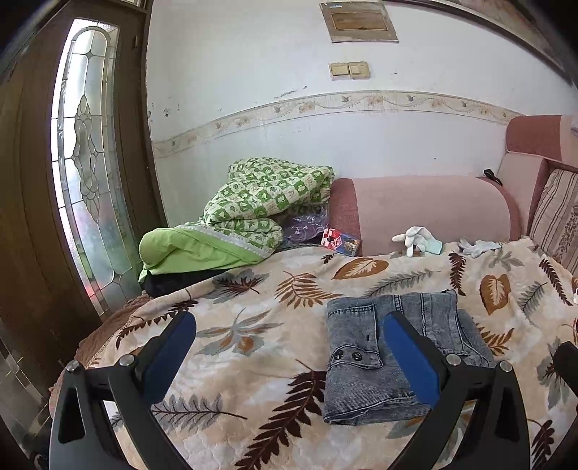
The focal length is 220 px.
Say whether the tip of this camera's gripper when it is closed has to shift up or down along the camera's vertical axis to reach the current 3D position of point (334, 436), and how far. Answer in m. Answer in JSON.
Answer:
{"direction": "down", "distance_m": 0.180}

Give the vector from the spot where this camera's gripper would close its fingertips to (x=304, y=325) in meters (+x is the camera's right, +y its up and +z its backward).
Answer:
(0.031, -0.106, -0.256)

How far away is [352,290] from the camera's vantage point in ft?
1.56

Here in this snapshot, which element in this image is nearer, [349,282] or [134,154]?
[349,282]

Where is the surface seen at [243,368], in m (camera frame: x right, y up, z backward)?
(-0.065, -0.175, -0.288)

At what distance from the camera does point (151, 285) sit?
1.721 ft

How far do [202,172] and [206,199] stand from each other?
142mm

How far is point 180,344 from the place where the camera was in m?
0.09

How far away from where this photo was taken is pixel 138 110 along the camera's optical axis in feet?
2.58

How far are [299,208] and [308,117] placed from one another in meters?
0.42

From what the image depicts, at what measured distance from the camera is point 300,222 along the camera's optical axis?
754mm

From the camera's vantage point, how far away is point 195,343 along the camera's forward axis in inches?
14.38

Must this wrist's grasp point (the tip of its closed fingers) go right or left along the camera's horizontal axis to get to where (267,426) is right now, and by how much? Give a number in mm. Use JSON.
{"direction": "left", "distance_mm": 24}

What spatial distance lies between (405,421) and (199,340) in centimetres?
36.7

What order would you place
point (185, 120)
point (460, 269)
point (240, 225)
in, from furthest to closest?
point (185, 120) > point (240, 225) > point (460, 269)

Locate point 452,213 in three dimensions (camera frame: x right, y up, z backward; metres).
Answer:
(0.543, 0.116, -0.577)

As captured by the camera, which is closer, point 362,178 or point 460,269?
point 460,269

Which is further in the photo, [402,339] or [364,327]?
[364,327]

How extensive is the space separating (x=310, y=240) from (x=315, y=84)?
27.00 inches

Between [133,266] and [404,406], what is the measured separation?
1102 mm

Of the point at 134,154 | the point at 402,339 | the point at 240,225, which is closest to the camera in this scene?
the point at 402,339

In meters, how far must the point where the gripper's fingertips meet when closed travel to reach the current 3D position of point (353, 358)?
0.17

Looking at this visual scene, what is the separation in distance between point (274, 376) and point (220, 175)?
0.96m

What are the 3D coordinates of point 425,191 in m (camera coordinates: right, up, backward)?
(0.463, 0.194, -0.627)

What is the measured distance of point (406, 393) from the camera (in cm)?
17.4

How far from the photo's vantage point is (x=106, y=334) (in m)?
0.36

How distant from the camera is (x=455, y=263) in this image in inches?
18.57
